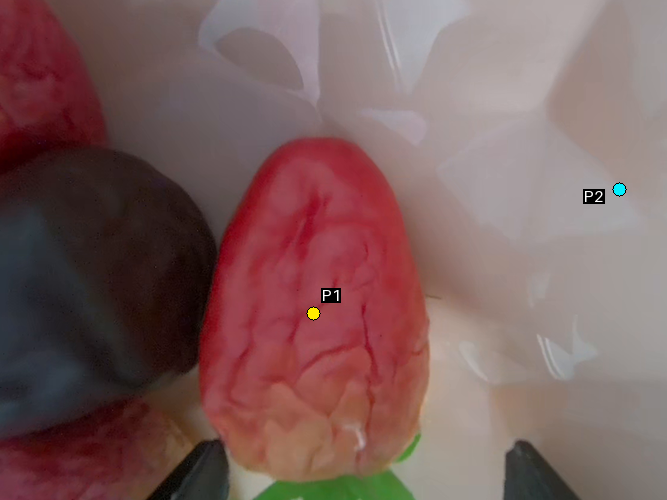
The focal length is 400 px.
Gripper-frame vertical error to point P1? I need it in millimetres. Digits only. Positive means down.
-38
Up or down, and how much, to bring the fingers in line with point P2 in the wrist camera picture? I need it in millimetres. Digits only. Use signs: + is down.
-61
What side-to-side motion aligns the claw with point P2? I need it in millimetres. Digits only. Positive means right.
+51
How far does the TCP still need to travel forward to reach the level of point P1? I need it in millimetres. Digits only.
6
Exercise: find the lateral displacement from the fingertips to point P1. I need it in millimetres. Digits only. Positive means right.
-8
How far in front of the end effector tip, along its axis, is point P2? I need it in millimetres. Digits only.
11
